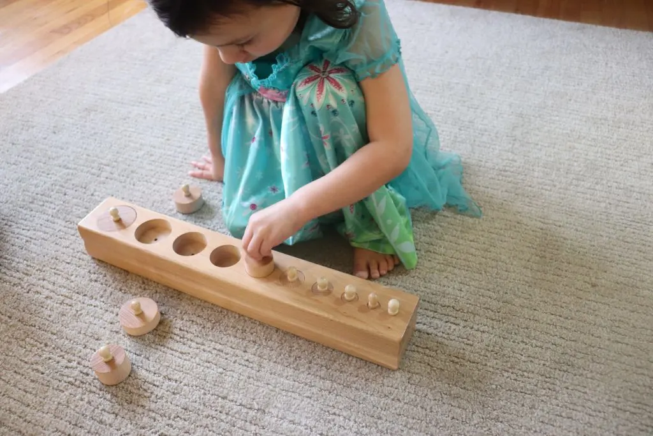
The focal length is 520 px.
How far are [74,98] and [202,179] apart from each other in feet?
1.54

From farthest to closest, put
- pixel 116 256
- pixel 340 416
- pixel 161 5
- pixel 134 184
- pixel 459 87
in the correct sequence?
pixel 459 87 > pixel 134 184 > pixel 116 256 > pixel 340 416 > pixel 161 5

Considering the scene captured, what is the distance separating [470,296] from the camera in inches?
32.0

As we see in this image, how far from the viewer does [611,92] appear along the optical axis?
1.22m

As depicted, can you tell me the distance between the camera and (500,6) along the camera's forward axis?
1618 mm

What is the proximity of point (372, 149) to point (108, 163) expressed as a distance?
61 cm

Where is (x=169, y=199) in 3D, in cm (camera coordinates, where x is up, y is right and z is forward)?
(4, -30, 99)

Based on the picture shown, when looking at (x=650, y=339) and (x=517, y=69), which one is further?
(x=517, y=69)

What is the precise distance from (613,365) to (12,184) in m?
1.08

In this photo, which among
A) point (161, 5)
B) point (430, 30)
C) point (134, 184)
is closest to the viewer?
point (161, 5)

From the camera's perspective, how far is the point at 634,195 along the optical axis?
3.17ft

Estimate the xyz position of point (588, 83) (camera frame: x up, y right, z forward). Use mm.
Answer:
(323, 630, 1255)

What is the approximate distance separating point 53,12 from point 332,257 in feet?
4.42

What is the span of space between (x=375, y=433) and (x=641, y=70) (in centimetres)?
115

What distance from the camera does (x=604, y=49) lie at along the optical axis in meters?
1.37

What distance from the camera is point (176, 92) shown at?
49.9 inches

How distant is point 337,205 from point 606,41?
1100 millimetres

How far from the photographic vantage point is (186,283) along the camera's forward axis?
802 mm

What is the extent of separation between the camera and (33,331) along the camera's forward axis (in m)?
0.77

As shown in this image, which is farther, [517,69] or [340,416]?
[517,69]

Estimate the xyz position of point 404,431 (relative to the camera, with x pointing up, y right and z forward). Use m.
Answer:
(-0.27, 0.10, 0.66)

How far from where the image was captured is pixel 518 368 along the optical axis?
72 centimetres

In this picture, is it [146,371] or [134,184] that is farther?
[134,184]
